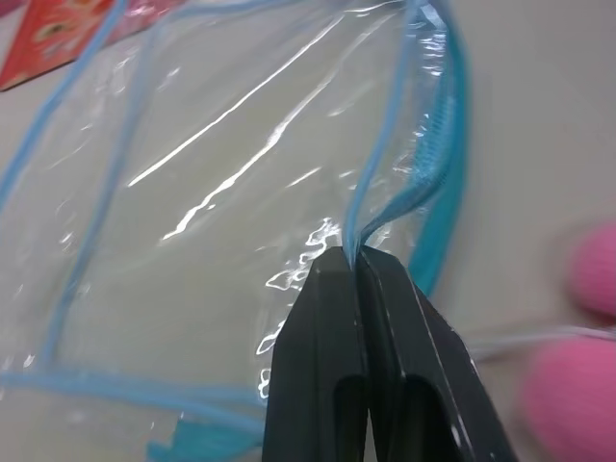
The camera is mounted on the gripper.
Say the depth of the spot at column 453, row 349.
About 6.2 centimeters from the camera.
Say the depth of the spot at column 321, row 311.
About 6.6 centimeters from the camera.
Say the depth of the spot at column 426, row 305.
About 7.0 centimeters from the camera.
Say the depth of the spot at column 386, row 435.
About 6.3 centimeters from the camera.
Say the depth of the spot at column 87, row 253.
About 21.1 centimeters from the camera.
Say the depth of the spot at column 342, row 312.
About 6.6 centimeters from the camera.
